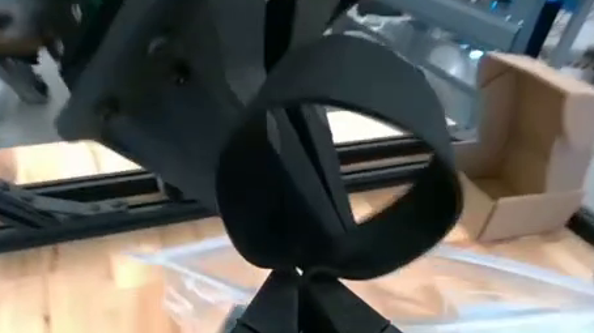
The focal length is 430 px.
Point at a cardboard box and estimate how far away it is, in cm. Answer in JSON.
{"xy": [524, 165], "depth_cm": 43.9}
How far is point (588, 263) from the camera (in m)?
0.40
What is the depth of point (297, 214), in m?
0.10
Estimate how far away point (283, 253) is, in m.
0.11
